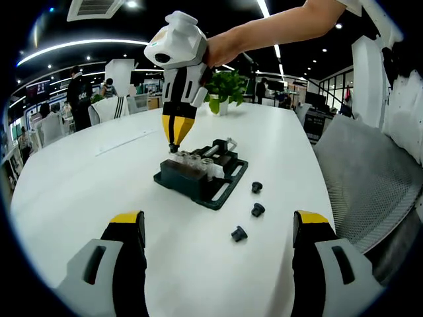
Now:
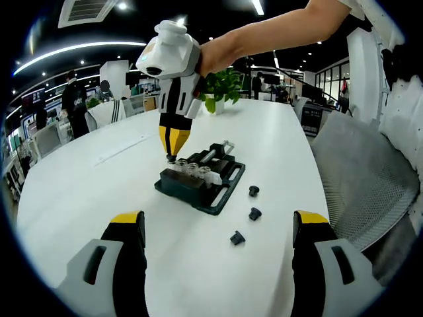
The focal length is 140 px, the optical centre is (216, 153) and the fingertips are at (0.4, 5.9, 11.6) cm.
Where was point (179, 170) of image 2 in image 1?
[180, 162]
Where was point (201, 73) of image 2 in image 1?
[208, 63]
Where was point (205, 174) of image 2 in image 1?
[207, 166]
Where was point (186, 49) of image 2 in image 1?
[196, 38]
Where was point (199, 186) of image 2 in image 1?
[200, 178]
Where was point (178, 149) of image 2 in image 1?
[182, 138]
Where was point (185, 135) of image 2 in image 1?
[189, 124]
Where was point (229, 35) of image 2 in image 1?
[233, 31]
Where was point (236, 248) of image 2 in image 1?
[237, 244]
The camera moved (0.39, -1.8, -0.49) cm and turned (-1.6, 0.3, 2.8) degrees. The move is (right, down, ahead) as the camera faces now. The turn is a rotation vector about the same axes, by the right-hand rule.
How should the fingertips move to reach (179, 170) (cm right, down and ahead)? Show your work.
Same point in image 1: (180, 162)
Lens distortion: too large to triangulate
Depth by eye ≈ 22.4 cm
Right of the camera ≈ -6.1 cm
Down from the camera ≈ 2.8 cm
Offset = (right, down, depth) - fingertips = (-6.1, 2.8, 22.4) - (0.4, 5.9, 11.6) = (-6.5, -3.1, 10.8) cm
Between the fingers? no
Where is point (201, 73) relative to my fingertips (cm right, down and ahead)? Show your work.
Same point in image 1: (208, 63)
Lens distortion: too large to triangulate
Depth by eye ≈ 18.0 cm
Right of the camera ≈ -2.2 cm
Down from the camera ≈ -11.7 cm
Offset = (right, down, depth) - fingertips = (-2.2, -11.7, 18.0) - (0.4, 5.9, 11.6) = (-2.6, -17.6, 6.4) cm
Between the fingers? no
